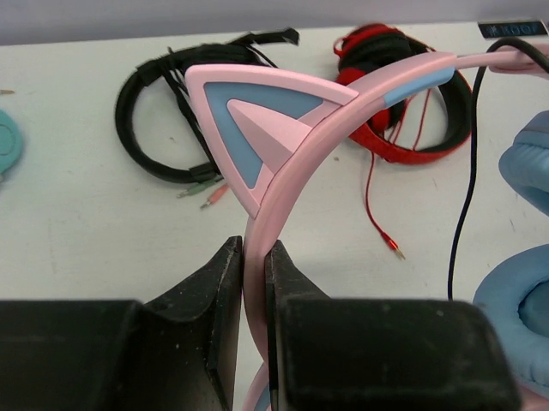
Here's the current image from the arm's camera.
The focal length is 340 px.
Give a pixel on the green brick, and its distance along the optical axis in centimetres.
Green brick not found
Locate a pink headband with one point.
<257, 137>
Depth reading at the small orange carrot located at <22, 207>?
Can't see any small orange carrot
